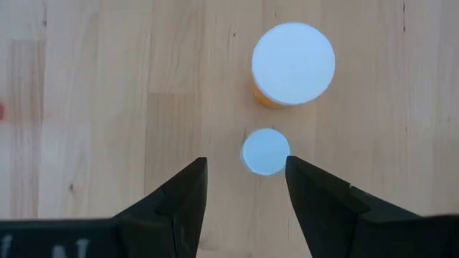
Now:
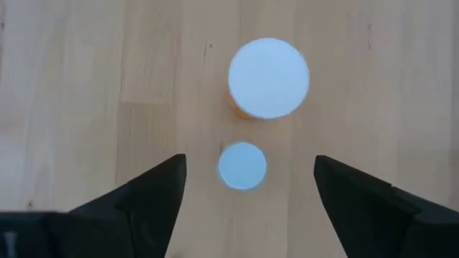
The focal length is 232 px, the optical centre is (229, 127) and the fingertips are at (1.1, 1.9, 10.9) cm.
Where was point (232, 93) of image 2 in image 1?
[256, 80]
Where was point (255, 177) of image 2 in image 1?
[278, 163]
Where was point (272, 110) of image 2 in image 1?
[296, 96]
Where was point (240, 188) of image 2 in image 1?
[264, 173]
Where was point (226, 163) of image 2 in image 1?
[250, 150]
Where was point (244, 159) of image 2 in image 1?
[267, 145]
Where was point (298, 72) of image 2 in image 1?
[324, 58]
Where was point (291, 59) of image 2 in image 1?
[317, 43]
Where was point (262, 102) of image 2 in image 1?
[286, 87]
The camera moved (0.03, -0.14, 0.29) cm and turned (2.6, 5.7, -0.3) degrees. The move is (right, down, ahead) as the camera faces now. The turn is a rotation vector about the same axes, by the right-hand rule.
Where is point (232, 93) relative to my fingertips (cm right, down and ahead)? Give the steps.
Same point in image 1: (256, 80)
Lens distortion: small
With the camera's turn undone = (256, 80) rotated by (-2.6, -5.7, 0.3) degrees = (233, 91)
Shift in y = 91 - 93 = -2 px, too small to triangulate
Depth ≈ 12.6 cm
Right of the camera = (x - centre x) * depth / focal length = (232 - 229) * 12.6 / 232 = 0.2 cm
Down from the camera = (y - centre y) * depth / focal length = (93 - 127) * 12.6 / 232 = -1.8 cm
Offset = (right, down, depth) - fingertips = (0.2, -1.8, 12.6) - (1.1, 1.9, 10.9) = (-0.9, -3.7, 1.7) cm
Between the fingers? no
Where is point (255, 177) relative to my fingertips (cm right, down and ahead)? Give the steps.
Same point in image 1: (278, 163)
Lens distortion: small
With the camera's turn undone = (278, 163) rotated by (-2.6, -5.7, 0.3) degrees = (254, 173)
Shift in y = 173 - 177 = -4 px, too small to triangulate
Depth ≈ 12.8 cm
Right of the camera = (x - centre x) * depth / focal length = (255 - 229) * 12.8 / 232 = 1.4 cm
Down from the camera = (y - centre y) * depth / focal length = (177 - 127) * 12.8 / 232 = 2.8 cm
Offset = (right, down, depth) - fingertips = (1.4, 2.8, 12.8) - (1.1, 1.9, 10.9) = (0.3, 0.9, 1.9) cm
Between the fingers? maybe
